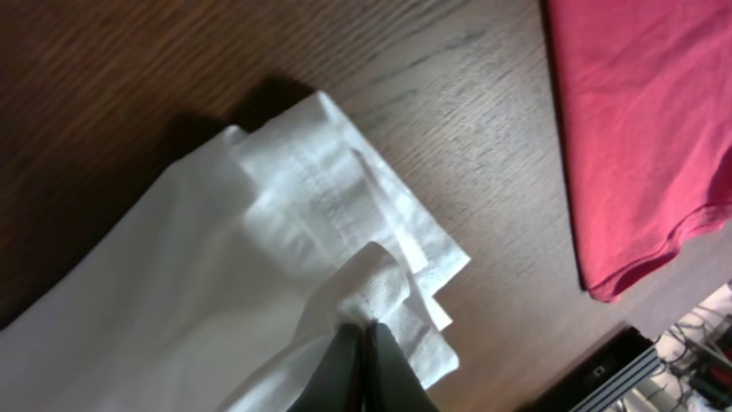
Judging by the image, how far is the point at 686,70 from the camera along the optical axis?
18.6 centimetres

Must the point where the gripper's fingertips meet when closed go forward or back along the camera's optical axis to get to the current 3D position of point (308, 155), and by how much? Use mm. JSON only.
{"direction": "forward", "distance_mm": 40}

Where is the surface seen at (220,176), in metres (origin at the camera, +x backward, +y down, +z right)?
(-0.131, -0.010, -0.050)

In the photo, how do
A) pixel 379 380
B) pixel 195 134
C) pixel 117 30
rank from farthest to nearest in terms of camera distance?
pixel 195 134, pixel 117 30, pixel 379 380

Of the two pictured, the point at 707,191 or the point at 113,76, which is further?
the point at 707,191

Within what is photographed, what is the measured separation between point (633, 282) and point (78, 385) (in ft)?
1.049

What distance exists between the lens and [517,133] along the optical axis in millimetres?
173

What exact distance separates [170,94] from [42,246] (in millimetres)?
69

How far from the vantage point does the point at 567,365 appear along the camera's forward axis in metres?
0.316

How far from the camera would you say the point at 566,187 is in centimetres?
20.4

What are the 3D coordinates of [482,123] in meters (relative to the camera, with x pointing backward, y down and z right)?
(-0.164, -0.036, 0.053)

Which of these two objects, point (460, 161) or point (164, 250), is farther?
point (460, 161)

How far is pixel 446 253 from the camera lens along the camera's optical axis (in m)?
0.187

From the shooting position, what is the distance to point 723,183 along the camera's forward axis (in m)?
0.247

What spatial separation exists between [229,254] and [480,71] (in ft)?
0.411

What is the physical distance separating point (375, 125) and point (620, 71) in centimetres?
12.2

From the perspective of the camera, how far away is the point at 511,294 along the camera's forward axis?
234mm

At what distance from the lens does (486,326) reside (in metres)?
0.242

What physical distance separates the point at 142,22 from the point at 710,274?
1.486ft

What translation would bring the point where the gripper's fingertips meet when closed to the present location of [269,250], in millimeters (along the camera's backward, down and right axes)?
(-55, -17, -37)

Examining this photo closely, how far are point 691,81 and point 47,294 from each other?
0.306m

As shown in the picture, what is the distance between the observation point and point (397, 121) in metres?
0.149

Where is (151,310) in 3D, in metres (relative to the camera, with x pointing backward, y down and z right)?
(-0.148, 0.042, -0.085)

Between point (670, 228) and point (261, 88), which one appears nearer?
point (261, 88)

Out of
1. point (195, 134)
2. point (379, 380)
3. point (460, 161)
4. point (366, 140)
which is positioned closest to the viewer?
point (379, 380)

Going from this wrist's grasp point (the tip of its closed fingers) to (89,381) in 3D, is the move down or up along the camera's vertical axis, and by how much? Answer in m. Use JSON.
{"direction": "down", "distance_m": 0.038}

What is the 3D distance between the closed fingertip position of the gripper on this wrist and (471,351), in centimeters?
18.4
